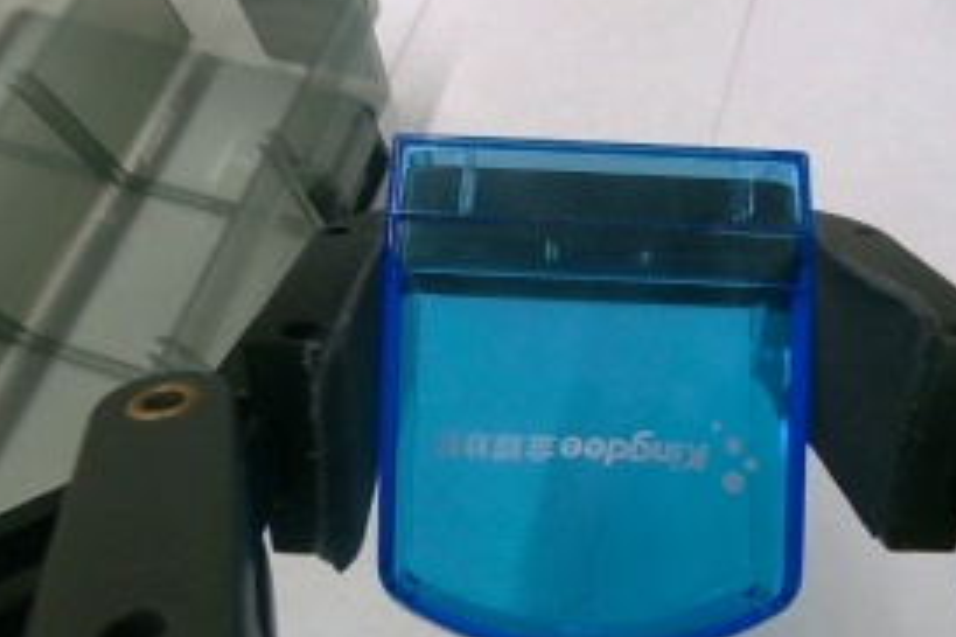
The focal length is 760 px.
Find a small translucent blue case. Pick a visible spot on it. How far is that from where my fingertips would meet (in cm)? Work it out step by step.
Where the fingertips would meet: at (573, 303), depth ~ 10.8 cm
Small translucent blue case: at (597, 264), depth ~ 9.7 cm
Ahead = object depth - fingertip depth = 9.7 - 10.8 = -1.1 cm
Right of the fingertips ~ 0.3 cm
Down from the fingertips ~ -0.5 cm
Distance = sqrt(ahead**2 + right**2 + down**2) = sqrt((-1.1)**2 + 0.3**2 + (-0.5)**2) = 1.2 cm
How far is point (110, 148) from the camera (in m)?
0.197
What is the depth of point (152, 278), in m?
0.193
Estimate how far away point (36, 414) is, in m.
0.181
